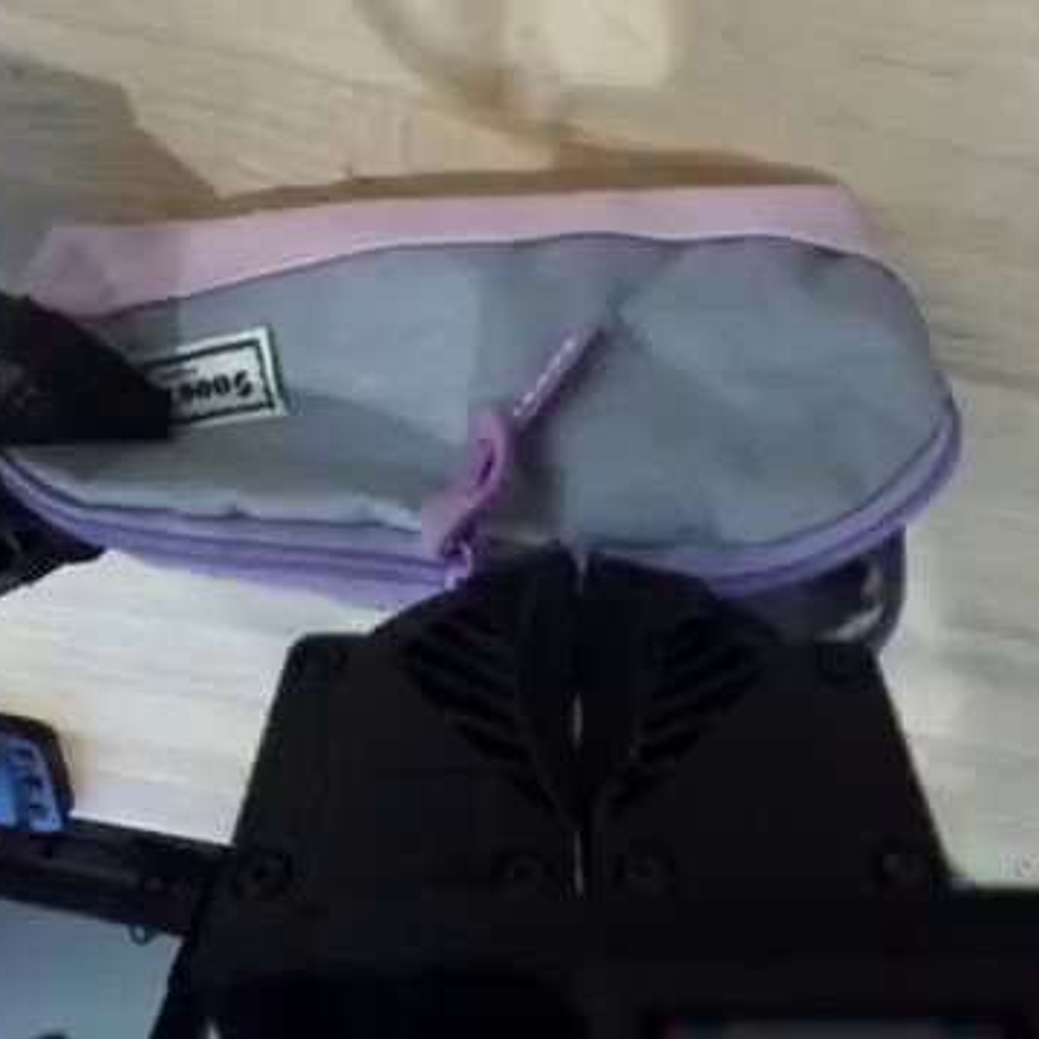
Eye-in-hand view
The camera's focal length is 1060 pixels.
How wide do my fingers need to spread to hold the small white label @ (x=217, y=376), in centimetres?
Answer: Probably around 2.5 centimetres.
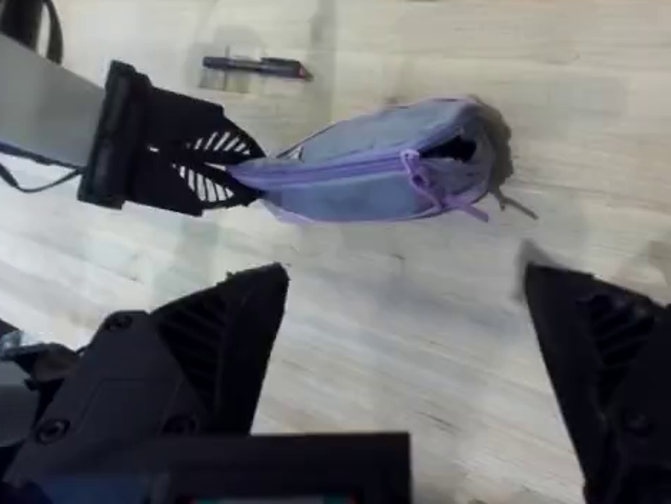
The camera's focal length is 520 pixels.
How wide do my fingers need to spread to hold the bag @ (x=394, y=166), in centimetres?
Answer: Probably around 7.7 centimetres.
